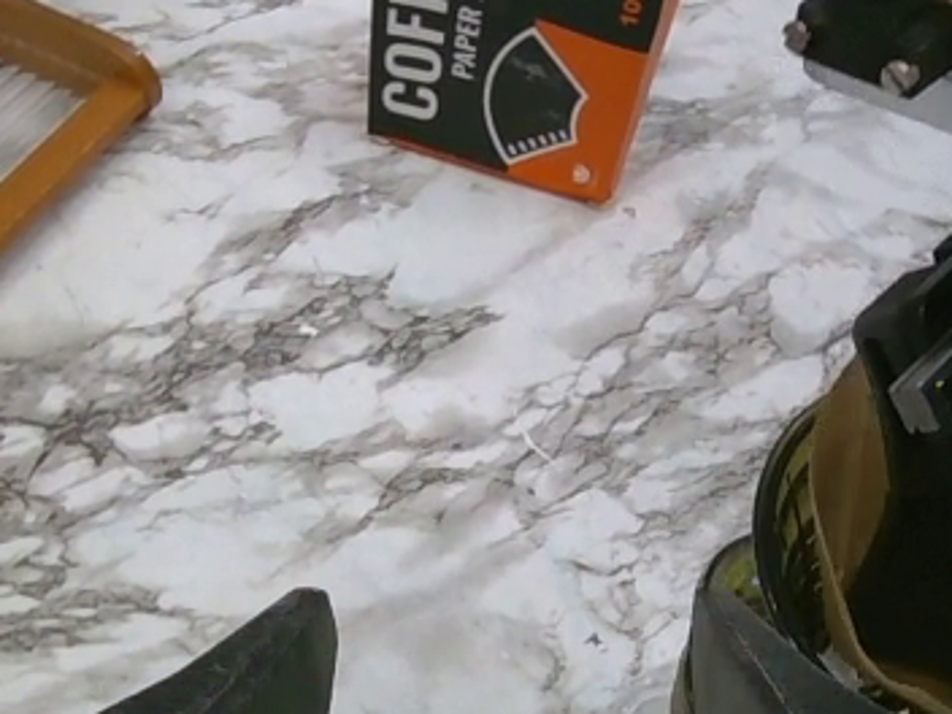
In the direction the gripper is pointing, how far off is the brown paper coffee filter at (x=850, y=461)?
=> ~7.2 cm
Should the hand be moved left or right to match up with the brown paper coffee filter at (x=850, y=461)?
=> right
